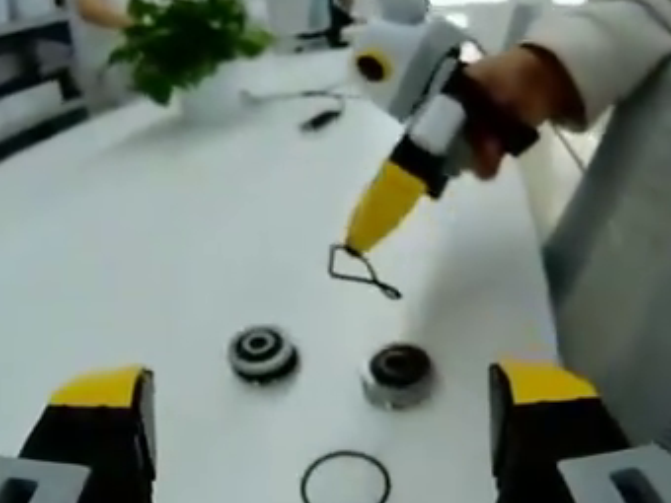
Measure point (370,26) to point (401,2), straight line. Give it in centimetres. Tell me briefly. My estimate is 2.8 cm.
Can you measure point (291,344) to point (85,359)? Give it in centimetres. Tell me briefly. I'd say 16.3 cm.
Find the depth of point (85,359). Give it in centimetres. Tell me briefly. Looks like 27.3 cm.
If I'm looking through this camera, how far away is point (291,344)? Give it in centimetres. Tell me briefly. Around 26.1 cm.
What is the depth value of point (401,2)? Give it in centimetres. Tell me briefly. Roughly 24.7 cm.
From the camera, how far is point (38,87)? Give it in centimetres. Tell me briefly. Roughly 197.0 cm.
